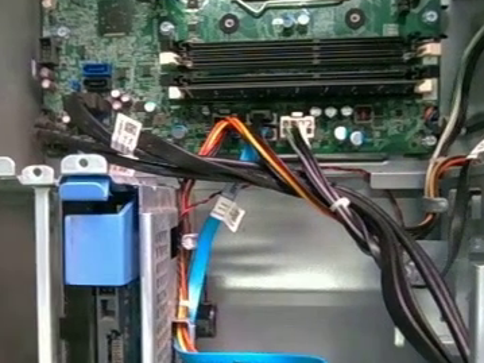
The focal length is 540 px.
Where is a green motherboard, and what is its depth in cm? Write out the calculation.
Pixel: (264, 10)
Edges: (43, 26), (438, 26)
Size in the image = 438 - 43 = 395 px
True size ≈ 24.0 cm
Distance = focal length * true size / size in the image = 540 * 24.0 / 395 = 32.8 cm
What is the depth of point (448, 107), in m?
0.315
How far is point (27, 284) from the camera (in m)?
0.326
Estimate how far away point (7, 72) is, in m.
0.297
